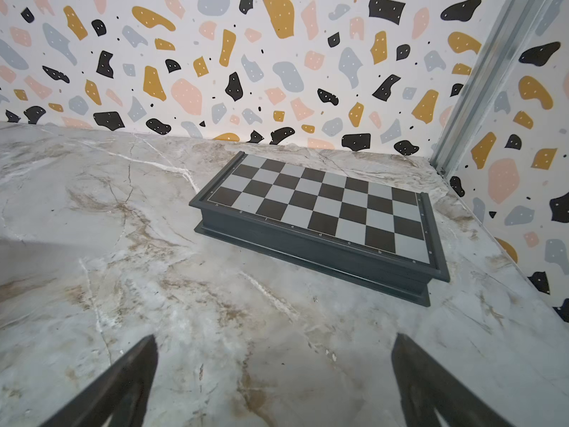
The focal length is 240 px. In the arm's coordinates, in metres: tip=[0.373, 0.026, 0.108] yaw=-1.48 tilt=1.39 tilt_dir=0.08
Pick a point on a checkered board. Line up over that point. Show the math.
Checkered board: pixel (362, 214)
Where the gripper would land: (268, 426)
Error right in the image ≈ 0.093 m
Error up in the image ≈ 0.157 m
Image right, in the arm's axes = (cos(yaw), sin(yaw)) = (cos(-1.48), sin(-1.48)) = (0.091, -0.996)
Image up, in the arm's axes = (-sin(yaw), cos(yaw)) = (0.996, 0.091)
Move = error right × image right + error up × image up = 0.093 × (0.091, -0.996) + 0.157 × (0.996, 0.091) = (0.165, -0.078) m
Goal = tip + move = (0.373, 0.026) + (0.165, -0.078) = (0.538, -0.052) m
Length of the move = √(0.165² + (-0.078)²) = 0.183 m
Lined up already (within 0.02 m)? 0.183 ≥ 0.02, so no
